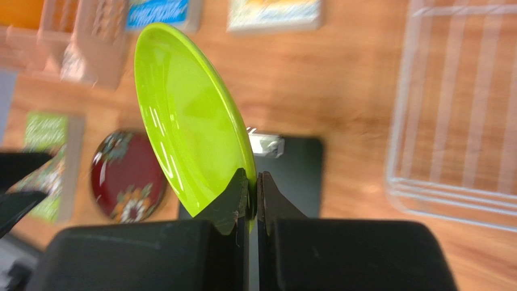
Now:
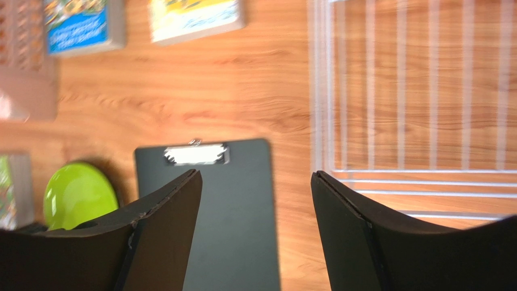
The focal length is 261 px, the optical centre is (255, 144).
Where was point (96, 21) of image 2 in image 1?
[178, 1]
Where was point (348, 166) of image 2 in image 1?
[409, 177]
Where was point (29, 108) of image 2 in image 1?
[98, 74]
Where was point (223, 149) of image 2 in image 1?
[279, 140]
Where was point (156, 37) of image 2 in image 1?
[232, 25]
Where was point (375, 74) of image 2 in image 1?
[453, 90]
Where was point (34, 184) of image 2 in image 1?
[84, 147]
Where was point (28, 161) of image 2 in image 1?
[83, 125]
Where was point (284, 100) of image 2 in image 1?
[349, 102]
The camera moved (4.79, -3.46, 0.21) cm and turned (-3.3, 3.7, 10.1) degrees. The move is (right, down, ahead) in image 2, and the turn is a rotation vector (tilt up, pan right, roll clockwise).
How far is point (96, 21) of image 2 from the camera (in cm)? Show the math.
Same point in image 1: (178, 1)
Lens distortion: small
Without the rotation = (178, 1) rotated by (3.3, -3.7, -10.1) degrees = (130, -5)
Shift in x = 130 - 96 = 34 px
Pixels from centre = 130 - 255 = -125 px
Depth = (focal length × move right - pixels from centre × move ahead) / shift = (261 × 4.79 - (-125) × 0.21) / 34 = (1250.19 - (-26.25)) / 34 = 1276.44 / 34 = 37.5 cm
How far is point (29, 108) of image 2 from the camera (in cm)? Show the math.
Same point in image 1: (98, 74)
Lens distortion: small
Without the rotation = (98, 74) rotated by (3.3, -3.7, -10.1) degrees = (60, 86)
Shift in x = 60 - 29 = 31 px
Pixels from centre = 60 - 255 = -195 px
Depth = (focal length × move right - pixels from centre × move ahead) / shift = (261 × 4.79 - (-195) × 0.21) / 31 = (1250.19 - (-40.95)) / 31 = 1291.14 / 31 = 41.6 cm
